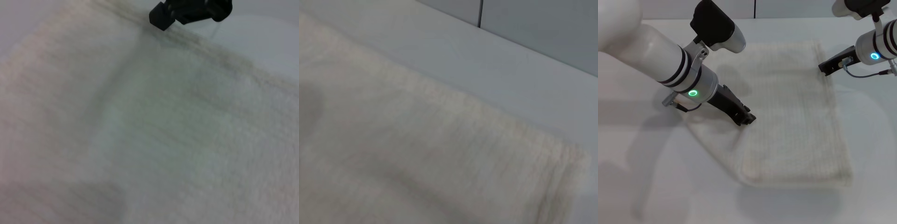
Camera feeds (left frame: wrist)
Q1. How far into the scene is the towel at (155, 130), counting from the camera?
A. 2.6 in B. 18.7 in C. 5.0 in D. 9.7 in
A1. D. 9.7 in

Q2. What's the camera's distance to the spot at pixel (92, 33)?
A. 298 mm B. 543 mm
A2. A. 298 mm

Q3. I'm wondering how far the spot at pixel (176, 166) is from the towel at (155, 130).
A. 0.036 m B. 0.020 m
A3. A. 0.036 m

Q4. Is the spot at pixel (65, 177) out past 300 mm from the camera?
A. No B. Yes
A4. A. No

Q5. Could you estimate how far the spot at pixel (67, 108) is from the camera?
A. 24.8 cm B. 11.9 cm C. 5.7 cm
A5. A. 24.8 cm

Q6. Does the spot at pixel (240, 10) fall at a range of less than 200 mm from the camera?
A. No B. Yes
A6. A. No

